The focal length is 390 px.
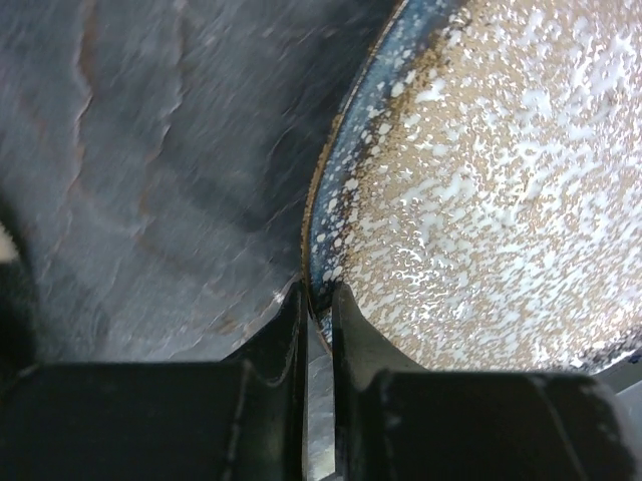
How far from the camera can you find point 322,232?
0.133m

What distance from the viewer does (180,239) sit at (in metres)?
0.137

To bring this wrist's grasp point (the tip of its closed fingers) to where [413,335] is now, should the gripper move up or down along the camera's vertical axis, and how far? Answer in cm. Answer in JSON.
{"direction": "down", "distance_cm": 2.7}

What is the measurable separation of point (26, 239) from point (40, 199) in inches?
0.65

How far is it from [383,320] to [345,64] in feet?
0.356

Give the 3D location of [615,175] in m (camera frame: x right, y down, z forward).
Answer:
(0.120, -0.027, 0.161)

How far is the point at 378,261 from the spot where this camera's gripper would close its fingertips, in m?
0.025

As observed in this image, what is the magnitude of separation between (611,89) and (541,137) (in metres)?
0.028

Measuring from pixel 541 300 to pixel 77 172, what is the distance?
210mm

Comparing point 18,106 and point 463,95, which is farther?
point 463,95

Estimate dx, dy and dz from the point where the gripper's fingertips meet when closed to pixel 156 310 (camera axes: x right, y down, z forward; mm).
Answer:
(-65, 8, 5)

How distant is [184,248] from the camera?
139mm

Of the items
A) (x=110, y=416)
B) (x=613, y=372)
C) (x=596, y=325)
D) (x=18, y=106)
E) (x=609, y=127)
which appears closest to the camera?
(x=110, y=416)

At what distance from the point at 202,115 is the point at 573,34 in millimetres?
115

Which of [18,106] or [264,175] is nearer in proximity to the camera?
[18,106]

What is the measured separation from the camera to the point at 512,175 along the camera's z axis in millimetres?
147

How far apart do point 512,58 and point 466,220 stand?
0.196 feet

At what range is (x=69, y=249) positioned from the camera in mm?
128

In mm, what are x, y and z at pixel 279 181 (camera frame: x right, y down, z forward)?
(-16, -20, 133)

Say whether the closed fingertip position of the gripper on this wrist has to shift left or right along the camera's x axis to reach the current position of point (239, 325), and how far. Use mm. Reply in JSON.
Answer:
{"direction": "left", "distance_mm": 36}

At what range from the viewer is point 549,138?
14.1 cm

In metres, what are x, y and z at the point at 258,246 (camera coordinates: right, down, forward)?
(-0.025, 0.002, 0.147)

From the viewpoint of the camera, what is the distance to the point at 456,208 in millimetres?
150

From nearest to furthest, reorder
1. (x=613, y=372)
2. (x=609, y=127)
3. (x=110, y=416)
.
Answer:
(x=110, y=416), (x=609, y=127), (x=613, y=372)

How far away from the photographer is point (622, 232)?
0.186 meters

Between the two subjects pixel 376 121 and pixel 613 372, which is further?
pixel 613 372

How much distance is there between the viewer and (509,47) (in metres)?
0.117
